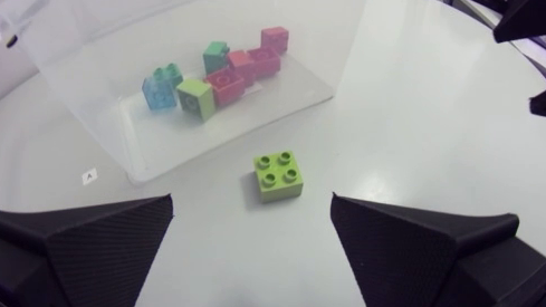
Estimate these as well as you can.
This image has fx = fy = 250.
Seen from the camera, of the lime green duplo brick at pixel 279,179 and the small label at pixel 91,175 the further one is the small label.
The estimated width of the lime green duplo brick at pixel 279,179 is 1.3 inches.
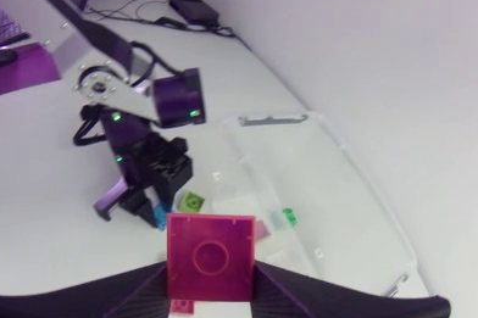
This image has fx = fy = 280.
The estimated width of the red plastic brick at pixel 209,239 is 1.2 inches.
